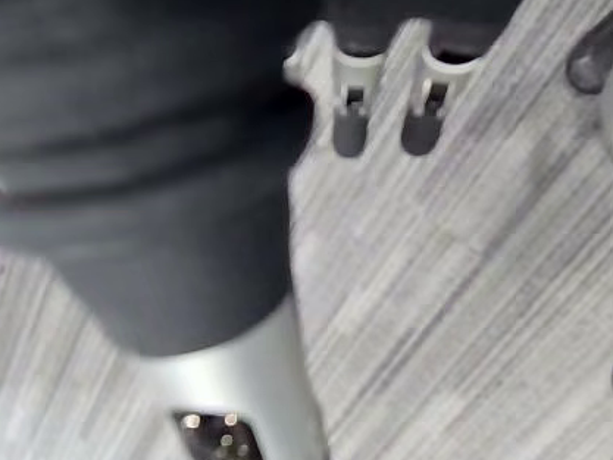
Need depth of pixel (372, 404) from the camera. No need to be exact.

0.66 m.

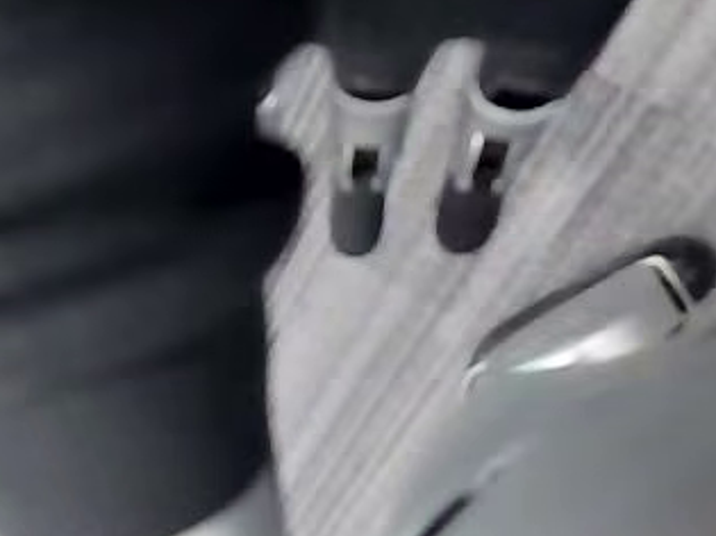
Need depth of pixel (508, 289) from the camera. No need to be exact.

0.59 m.

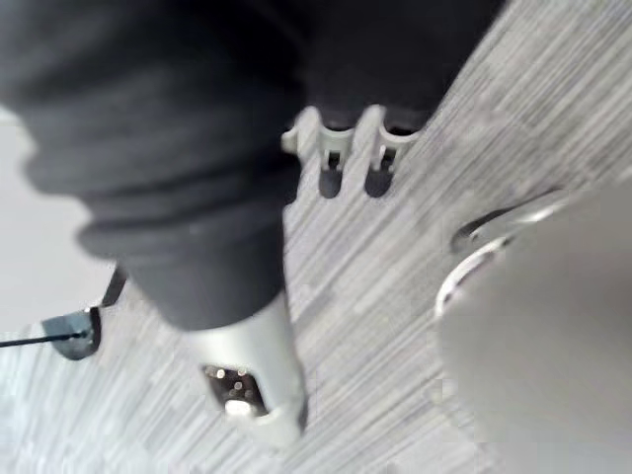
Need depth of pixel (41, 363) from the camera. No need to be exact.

1.18 m.

